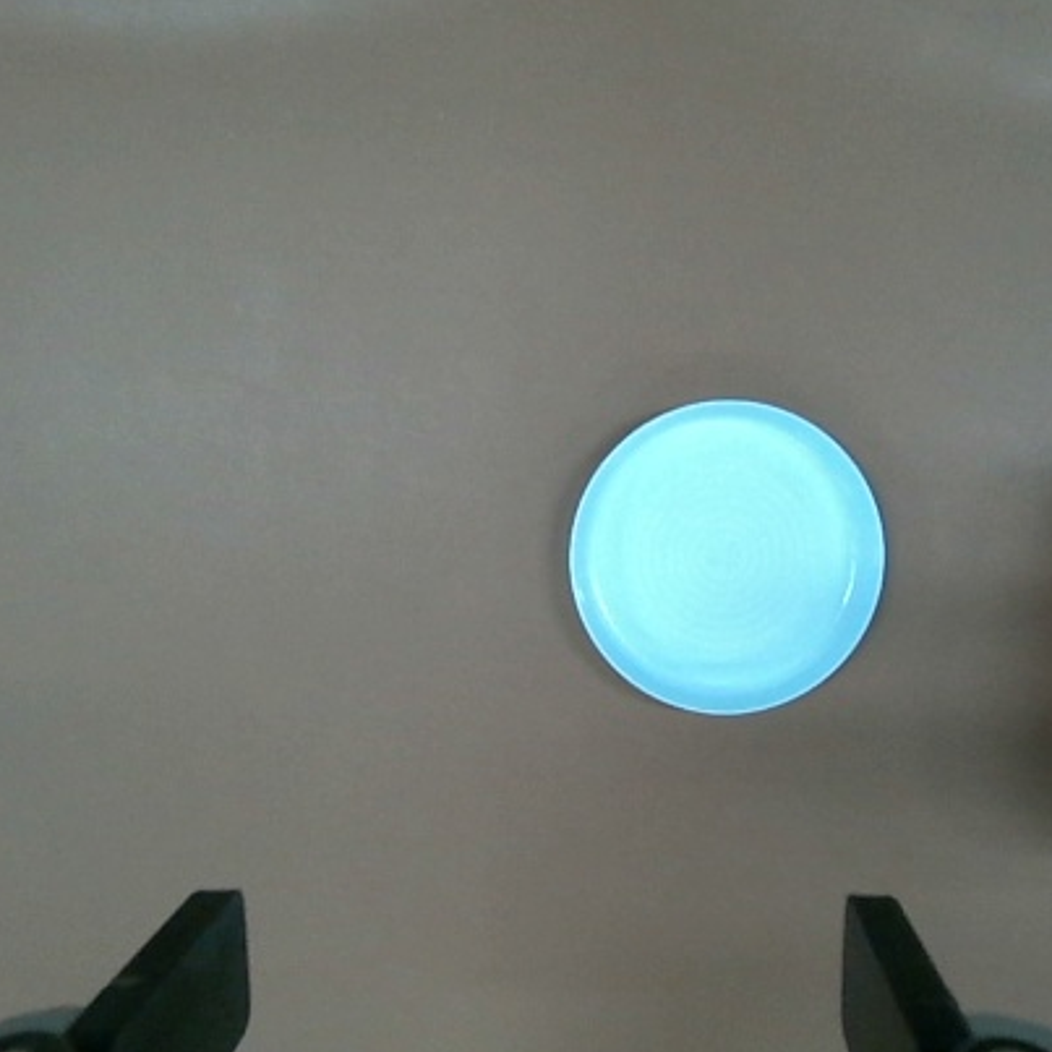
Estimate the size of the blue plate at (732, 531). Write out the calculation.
True span ≈ 18.6 cm
Edges: (616, 668), (838, 447)
Span in the image = √((838 - 616)² + (668 - 447)²) = 313 px
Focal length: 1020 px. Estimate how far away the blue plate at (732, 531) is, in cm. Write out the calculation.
Depth = focal length · true span / span in the image = 1020 · 18.6 / 313 = 60.6 cm
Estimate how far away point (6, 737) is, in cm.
61.8
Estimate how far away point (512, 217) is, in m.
0.600
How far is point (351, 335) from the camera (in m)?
0.603
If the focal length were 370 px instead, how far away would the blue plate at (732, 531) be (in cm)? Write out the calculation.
Depth = focal length · true span / span in the image = 370 · 18.6 / 313 = 22.0 cm
